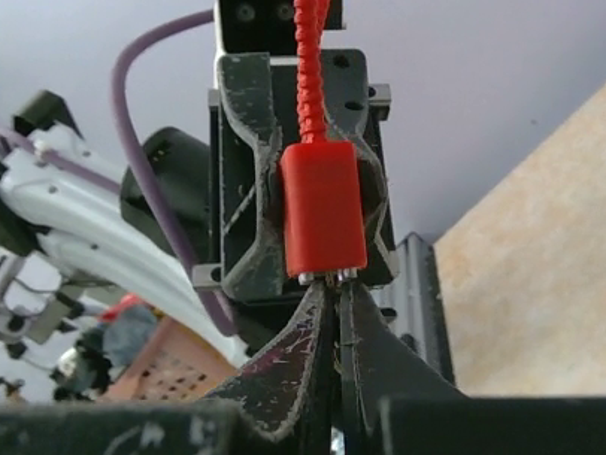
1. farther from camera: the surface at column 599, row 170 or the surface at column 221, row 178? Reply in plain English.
That would be the surface at column 599, row 170.
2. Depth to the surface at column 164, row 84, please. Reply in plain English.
Roughly 28.7 inches.
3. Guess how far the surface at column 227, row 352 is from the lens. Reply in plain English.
About 18.9 inches.
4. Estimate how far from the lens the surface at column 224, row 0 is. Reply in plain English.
The depth is 10.2 inches.
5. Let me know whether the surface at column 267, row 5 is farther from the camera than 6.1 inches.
yes
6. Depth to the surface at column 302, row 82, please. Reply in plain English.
Estimated at 5.6 inches.
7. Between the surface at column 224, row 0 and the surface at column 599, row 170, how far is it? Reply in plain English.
I'd say 15.4 inches.
